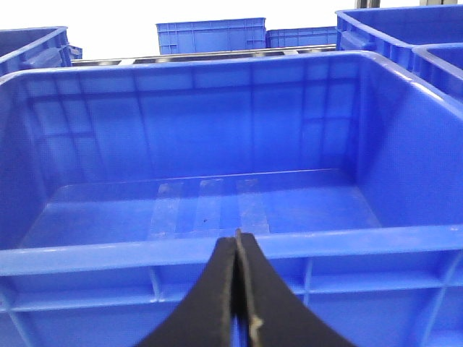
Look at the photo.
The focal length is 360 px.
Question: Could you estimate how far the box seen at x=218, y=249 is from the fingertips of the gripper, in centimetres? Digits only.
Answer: 1.9

